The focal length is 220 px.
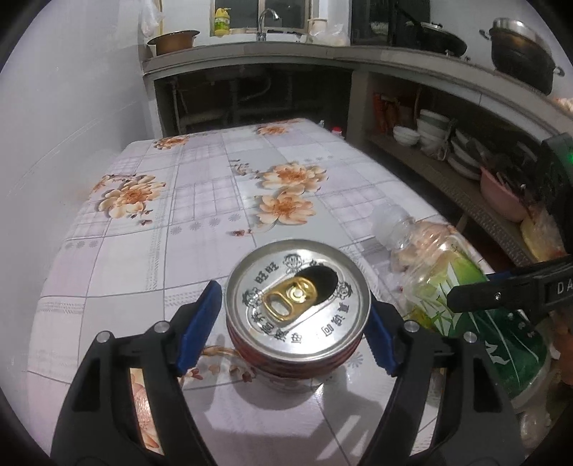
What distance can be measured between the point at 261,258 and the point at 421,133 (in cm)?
101.5

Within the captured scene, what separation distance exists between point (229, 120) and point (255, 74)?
39.8cm

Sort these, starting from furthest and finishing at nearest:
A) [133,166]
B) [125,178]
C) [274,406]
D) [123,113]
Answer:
1. [123,113]
2. [133,166]
3. [125,178]
4. [274,406]

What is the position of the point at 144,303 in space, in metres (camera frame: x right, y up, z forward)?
(-0.133, -0.069, 0.164)

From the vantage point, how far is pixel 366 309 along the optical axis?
0.090 meters

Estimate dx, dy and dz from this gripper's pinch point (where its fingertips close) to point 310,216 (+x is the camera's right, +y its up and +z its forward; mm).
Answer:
(27, 49, 133)

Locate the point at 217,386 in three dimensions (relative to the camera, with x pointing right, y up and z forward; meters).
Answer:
(-0.050, -0.112, 0.120)

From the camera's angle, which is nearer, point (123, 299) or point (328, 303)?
point (328, 303)

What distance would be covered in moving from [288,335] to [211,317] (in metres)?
0.040

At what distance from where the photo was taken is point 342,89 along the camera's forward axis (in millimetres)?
1196

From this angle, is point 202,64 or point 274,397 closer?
point 274,397

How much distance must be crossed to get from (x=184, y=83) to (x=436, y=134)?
1446mm

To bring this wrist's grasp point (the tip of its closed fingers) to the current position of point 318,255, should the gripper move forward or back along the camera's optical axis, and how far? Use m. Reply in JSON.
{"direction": "back", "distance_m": 0.022}

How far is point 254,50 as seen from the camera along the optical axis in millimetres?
751

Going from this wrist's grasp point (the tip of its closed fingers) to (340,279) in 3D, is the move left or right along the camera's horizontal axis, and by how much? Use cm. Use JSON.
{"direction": "right", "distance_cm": 2.5}

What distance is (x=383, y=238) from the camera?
0.228 meters

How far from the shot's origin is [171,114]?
1.115 m

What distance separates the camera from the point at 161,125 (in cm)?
88.4

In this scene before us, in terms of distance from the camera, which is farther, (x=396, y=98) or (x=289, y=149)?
(x=396, y=98)

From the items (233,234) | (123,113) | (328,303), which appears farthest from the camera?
(123,113)

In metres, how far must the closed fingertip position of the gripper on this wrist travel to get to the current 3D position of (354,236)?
0.135

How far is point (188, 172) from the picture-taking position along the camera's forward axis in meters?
0.354

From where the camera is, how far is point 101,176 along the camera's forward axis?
0.366 metres

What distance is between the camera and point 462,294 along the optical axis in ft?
0.345

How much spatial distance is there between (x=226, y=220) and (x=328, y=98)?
4.822ft

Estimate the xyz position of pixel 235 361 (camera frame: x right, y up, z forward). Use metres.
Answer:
(-0.038, -0.097, 0.137)

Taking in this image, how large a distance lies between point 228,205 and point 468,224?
79.5cm
